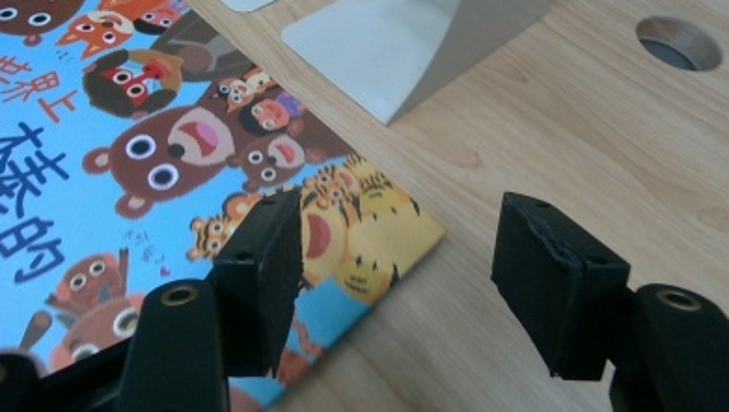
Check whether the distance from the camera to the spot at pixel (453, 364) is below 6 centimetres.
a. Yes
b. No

b

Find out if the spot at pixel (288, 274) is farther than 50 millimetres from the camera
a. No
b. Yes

b

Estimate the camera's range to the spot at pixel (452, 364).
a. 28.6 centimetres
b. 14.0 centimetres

b

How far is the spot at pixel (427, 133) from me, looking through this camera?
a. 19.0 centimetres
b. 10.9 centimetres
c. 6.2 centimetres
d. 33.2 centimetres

a

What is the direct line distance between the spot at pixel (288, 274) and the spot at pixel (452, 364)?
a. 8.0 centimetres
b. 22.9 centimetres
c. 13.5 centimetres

a

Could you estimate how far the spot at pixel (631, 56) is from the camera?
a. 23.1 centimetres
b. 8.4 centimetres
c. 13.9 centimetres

a

